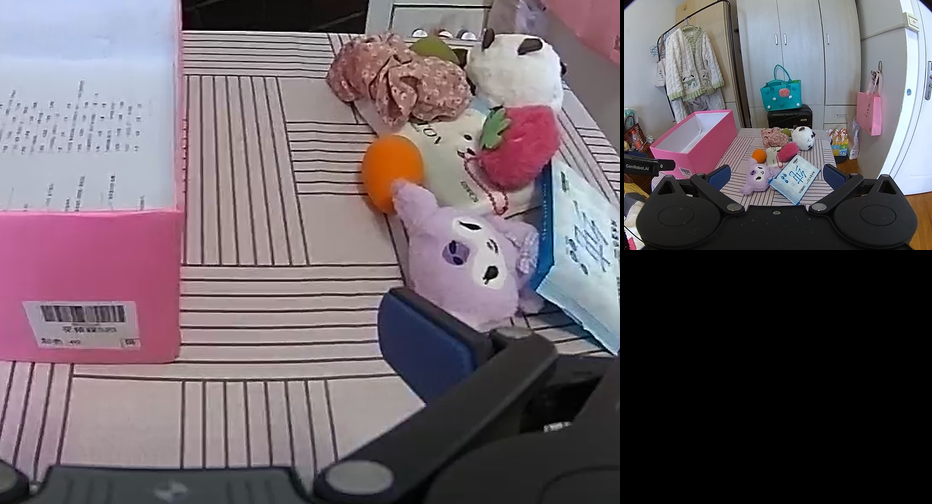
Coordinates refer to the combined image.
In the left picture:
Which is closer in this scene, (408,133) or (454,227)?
(454,227)

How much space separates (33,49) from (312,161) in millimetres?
241

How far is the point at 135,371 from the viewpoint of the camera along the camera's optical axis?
30.7 centimetres

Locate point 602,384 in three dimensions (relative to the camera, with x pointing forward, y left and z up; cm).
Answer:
(8.5, -4.3, -2.0)

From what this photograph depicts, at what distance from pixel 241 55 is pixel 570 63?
0.96 metres

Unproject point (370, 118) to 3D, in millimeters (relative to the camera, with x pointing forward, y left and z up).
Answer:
(463, -46, 97)

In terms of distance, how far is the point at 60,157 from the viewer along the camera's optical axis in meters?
0.40

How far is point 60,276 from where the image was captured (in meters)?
0.25

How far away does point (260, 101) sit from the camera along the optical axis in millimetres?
473

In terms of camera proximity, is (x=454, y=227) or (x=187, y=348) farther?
(x=454, y=227)

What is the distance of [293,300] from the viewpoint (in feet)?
1.16

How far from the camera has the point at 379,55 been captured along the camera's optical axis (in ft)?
1.43

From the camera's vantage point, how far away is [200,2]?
0.99 meters

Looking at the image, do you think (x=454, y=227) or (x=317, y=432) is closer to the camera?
(x=317, y=432)

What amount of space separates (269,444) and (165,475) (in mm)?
239

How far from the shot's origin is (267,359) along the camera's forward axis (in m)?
0.33

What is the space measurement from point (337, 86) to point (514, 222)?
0.605ft
